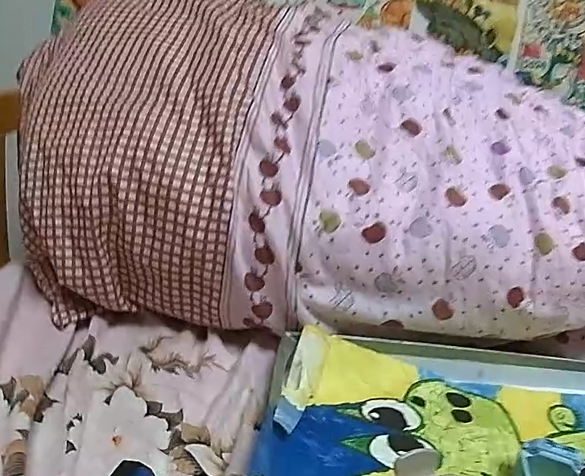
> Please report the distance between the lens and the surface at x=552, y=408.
About 401 millimetres
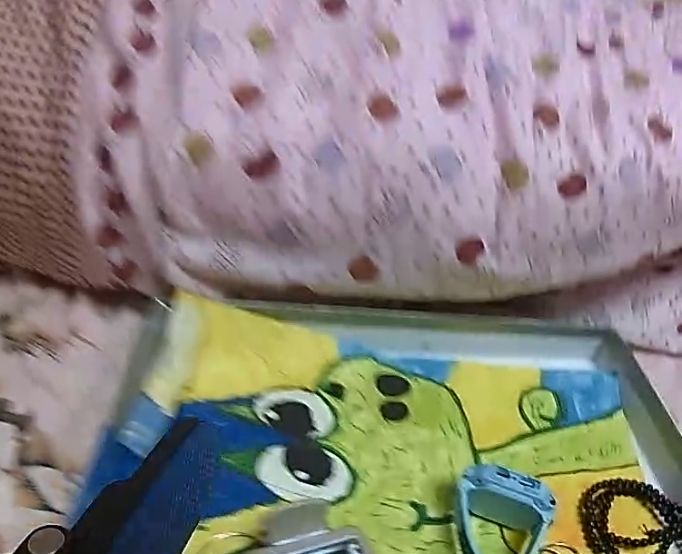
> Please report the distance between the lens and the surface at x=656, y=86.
About 335 millimetres
